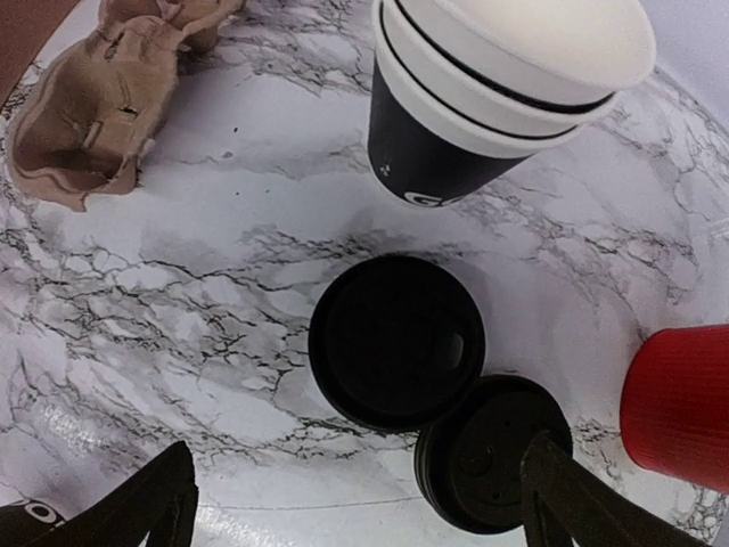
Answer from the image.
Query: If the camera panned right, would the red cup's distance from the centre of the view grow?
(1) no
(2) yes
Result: 1
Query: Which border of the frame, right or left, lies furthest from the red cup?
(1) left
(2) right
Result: 1
